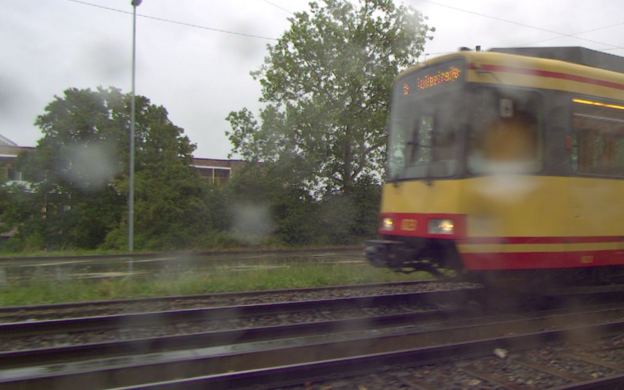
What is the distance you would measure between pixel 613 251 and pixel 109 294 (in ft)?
24.6

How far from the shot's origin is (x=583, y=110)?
7895mm

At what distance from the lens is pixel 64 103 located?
118 ft

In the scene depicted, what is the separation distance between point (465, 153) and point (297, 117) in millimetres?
18002

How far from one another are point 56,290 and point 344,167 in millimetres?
22336

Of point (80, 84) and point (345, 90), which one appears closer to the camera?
point (345, 90)

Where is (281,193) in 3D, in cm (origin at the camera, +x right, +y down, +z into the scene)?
(-143, -5, 2845)

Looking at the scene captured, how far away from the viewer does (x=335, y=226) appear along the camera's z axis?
2830cm

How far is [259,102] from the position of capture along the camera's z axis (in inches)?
1098

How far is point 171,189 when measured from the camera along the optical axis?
2543 cm

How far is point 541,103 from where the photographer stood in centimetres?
759

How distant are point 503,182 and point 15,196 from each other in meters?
35.2

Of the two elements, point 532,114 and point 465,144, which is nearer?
point 532,114

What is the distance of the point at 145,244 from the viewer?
80.1 ft

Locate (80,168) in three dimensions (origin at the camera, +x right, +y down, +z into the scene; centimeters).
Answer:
(-1391, -158, 3599)

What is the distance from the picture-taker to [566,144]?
26.3 feet

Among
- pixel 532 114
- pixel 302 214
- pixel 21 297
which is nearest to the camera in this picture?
pixel 532 114

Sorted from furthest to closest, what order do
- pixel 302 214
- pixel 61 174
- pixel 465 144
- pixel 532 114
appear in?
pixel 61 174
pixel 302 214
pixel 465 144
pixel 532 114

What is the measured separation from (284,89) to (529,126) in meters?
21.1

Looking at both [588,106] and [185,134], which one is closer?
[588,106]

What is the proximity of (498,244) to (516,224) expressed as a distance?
32.8 inches

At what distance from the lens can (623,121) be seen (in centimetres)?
834

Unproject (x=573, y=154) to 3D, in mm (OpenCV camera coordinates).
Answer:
(3845, -576, 7916)
